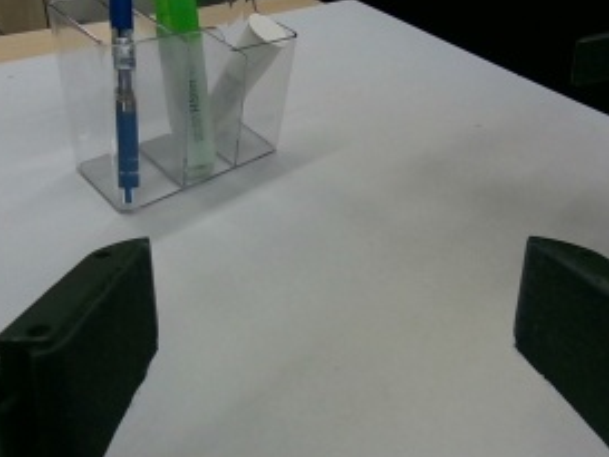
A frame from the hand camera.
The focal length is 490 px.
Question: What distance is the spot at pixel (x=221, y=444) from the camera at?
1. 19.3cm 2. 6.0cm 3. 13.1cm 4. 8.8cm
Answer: 1

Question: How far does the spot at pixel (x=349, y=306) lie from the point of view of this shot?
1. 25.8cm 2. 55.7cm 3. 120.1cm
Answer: 1

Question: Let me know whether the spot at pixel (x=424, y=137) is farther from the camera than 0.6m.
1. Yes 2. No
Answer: 2

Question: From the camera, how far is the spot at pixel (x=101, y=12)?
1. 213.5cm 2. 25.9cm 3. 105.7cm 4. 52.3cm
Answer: 2

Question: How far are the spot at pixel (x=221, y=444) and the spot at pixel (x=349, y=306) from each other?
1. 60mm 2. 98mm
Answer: 2

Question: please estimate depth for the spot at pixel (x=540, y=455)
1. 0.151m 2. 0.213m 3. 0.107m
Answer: 2

